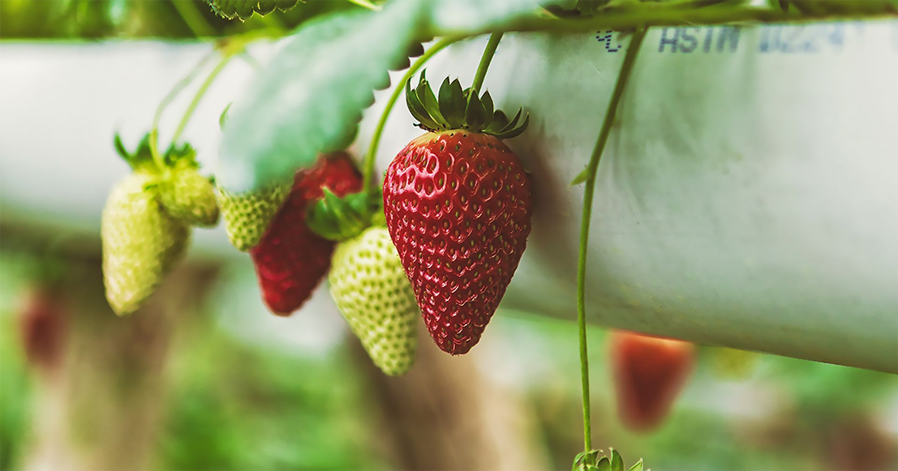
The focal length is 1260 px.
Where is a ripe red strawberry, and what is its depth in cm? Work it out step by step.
Position in the image: (459, 211)
Edge pixels: (456, 82), (459, 351)
Span in the image = sqrt((459 - 456)^2 + (351 - 82)^2) = 269 px
Actual span: about 5.3 cm
Depth = focal length * actual span / span in the image = 1260 * 5.3 / 269 = 24.8 cm
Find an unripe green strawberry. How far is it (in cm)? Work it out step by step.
Position in the image: (376, 299)
Edge pixels: (357, 236), (400, 373)
Span in the image = sqrt((400 - 357)^2 + (373 - 236)^2) = 144 px
Actual span: about 3.2 cm
Depth = focal length * actual span / span in the image = 1260 * 3.2 / 144 = 28.0 cm
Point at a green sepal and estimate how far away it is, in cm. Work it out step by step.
Position in the image: (459, 110)
Edge pixels: (405, 94), (525, 128)
Span in the image = sqrt((525 - 405)^2 + (128 - 94)^2) = 125 px
Actual span: about 2.5 cm
Depth = focal length * actual span / span in the image = 1260 * 2.5 / 125 = 25.2 cm
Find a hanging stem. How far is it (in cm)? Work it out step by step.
Position in the image: (583, 226)
Edge pixels: (583, 449), (634, 33)
Span in the image = sqrt((634 - 583)^2 + (449 - 33)^2) = 419 px
Actual span: about 8.2 cm
Depth = focal length * actual span / span in the image = 1260 * 8.2 / 419 = 24.7 cm
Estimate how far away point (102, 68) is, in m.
0.394
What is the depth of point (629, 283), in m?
0.258
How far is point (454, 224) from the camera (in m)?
0.244
